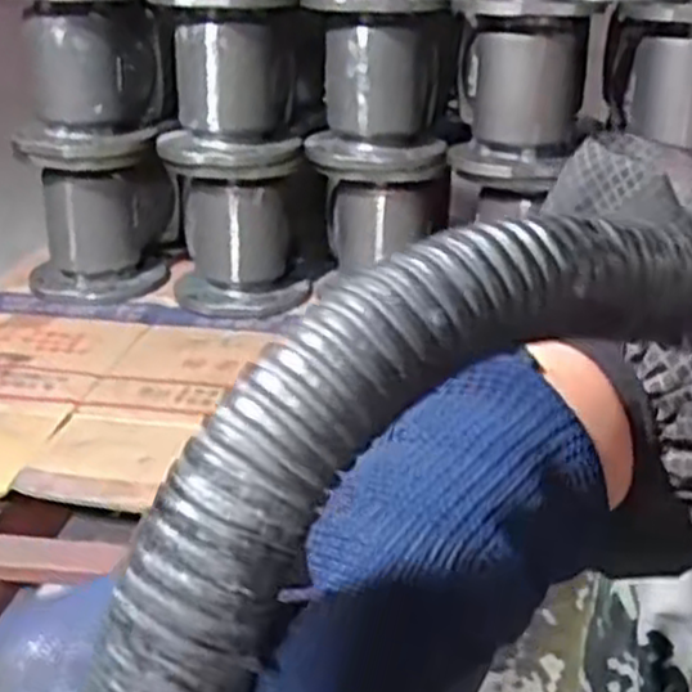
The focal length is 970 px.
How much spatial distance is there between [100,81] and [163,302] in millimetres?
290

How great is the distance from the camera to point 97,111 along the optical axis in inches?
46.59

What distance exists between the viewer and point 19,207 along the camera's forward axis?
1.80 m

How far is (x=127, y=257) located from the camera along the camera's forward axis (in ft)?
4.30

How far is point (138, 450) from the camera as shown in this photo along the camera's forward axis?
3.231 feet

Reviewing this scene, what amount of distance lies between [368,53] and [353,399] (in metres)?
1.05

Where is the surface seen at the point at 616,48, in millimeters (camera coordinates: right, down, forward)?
(345, -380, 1207)

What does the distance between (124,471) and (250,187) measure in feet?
1.33

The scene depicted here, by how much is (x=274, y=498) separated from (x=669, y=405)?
122 mm

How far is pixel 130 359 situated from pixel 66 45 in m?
0.37

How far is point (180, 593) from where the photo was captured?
13.0 centimetres

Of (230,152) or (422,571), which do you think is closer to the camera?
(422,571)

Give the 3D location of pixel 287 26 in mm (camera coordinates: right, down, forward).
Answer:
(-74, -403, 1221)

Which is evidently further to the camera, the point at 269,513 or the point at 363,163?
the point at 363,163

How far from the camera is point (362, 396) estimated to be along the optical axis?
13.5 cm

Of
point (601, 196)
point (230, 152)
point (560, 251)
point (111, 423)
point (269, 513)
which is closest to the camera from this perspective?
point (269, 513)

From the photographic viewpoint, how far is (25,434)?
3.291ft

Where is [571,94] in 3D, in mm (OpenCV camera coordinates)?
(297, -331, 1251)

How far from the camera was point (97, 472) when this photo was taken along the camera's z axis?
95.2cm

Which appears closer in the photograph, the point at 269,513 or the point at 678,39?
the point at 269,513

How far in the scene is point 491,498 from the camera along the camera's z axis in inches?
7.21

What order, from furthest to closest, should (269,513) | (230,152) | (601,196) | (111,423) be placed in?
(230,152)
(111,423)
(601,196)
(269,513)

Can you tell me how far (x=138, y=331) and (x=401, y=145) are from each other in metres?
0.39
